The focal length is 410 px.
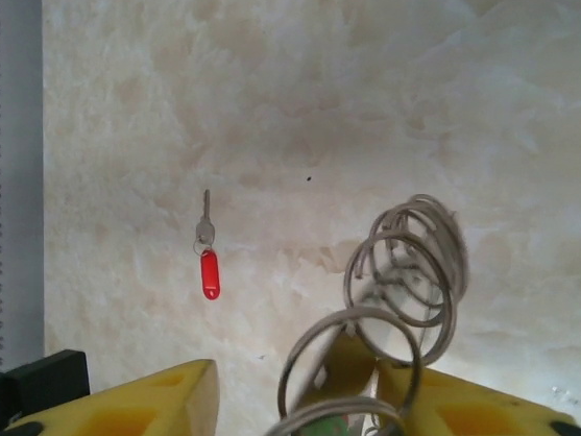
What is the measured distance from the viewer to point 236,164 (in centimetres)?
37.8

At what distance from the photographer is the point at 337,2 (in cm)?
31.0

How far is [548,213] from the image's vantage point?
0.233 metres

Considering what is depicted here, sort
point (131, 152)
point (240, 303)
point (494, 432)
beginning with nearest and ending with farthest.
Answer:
point (494, 432) < point (240, 303) < point (131, 152)

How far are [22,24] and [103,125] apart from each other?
0.929 feet

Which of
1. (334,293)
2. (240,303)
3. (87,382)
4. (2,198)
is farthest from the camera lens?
(2,198)

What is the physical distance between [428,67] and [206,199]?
234 mm

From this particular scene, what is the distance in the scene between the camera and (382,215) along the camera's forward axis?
0.294m

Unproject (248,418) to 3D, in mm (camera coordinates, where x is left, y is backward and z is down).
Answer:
(39, -378, 187)

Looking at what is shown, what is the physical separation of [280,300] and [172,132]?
21.2 cm

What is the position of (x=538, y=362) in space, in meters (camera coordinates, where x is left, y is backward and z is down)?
(-0.147, -0.238, 0.086)

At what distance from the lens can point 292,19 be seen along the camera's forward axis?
1.101ft

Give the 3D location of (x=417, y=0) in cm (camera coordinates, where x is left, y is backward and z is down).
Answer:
(-8.6, -27.4, -14.6)

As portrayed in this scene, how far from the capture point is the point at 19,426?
6.4 centimetres

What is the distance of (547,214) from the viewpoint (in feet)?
0.767

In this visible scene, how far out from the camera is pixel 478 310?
25.7 cm

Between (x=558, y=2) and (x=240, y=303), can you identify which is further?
(x=240, y=303)

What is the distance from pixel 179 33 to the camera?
1.374 feet

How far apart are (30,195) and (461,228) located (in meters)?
0.660

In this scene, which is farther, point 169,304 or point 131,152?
point 131,152

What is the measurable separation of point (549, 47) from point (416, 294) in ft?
0.551

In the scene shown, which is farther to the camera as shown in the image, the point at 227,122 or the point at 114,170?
the point at 114,170

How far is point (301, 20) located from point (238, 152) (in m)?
0.123
